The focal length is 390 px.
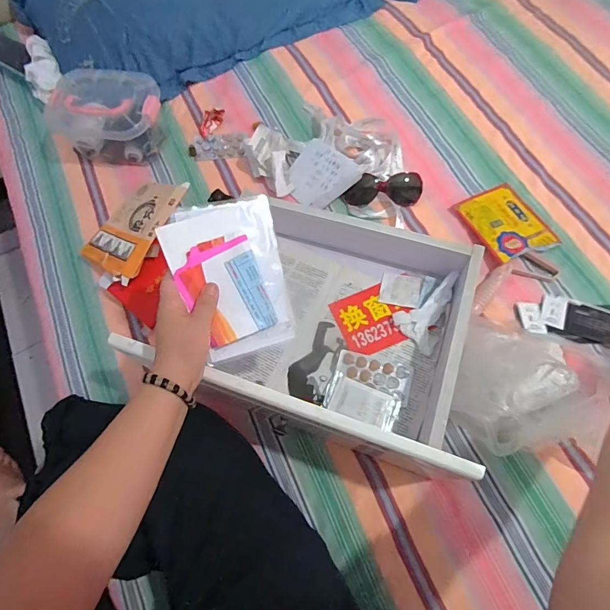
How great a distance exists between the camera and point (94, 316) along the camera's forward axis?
0.67 metres

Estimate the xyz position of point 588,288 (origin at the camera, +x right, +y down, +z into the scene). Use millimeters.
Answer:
(437, -26, 604)

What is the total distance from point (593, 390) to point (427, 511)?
10.46 inches

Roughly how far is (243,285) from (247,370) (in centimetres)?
18.7

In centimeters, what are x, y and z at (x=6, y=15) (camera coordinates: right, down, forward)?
(-69.3, -67.4, 90.1)

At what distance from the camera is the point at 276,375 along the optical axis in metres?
0.58

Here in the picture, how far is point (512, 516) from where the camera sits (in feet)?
1.65

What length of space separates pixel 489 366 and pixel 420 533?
0.24m

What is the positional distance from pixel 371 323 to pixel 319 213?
207 mm

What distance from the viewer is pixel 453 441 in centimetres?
55.4

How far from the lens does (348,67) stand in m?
0.82

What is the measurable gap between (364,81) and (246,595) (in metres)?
0.90

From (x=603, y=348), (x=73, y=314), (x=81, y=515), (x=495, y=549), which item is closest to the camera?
(x=81, y=515)

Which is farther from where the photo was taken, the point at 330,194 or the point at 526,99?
the point at 526,99

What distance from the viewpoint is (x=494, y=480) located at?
1.721 ft

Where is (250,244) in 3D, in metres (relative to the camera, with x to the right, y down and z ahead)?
(-0.062, -0.069, 0.446)

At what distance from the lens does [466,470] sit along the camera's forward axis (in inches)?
15.25

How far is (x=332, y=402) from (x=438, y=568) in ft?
0.79

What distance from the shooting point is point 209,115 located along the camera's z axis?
777 mm

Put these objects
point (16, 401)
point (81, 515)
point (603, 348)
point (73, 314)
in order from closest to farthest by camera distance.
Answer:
1. point (81, 515)
2. point (603, 348)
3. point (73, 314)
4. point (16, 401)

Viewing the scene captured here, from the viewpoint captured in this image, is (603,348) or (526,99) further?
(526,99)

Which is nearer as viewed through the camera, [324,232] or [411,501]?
[411,501]

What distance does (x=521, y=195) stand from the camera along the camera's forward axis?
26.79 inches
